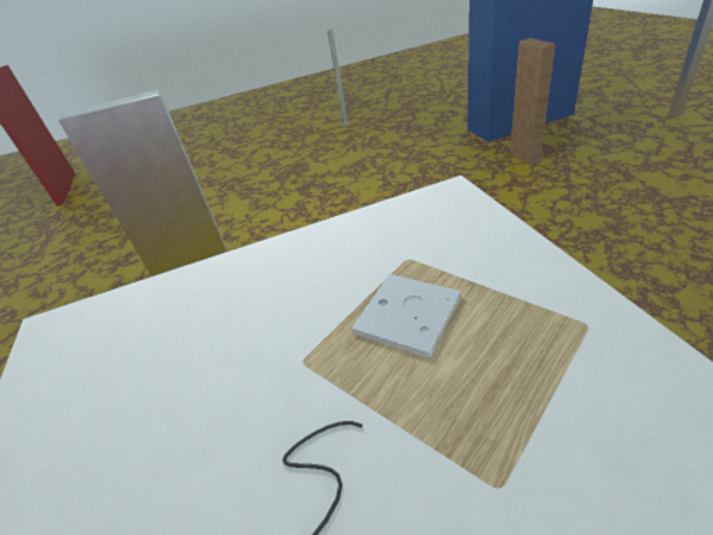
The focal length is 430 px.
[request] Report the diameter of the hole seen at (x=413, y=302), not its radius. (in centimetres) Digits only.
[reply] 4.2
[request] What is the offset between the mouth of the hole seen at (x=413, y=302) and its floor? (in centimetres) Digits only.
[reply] 0.4
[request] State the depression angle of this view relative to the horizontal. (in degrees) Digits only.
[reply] 39
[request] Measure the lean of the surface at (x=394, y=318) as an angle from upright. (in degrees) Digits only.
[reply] 90
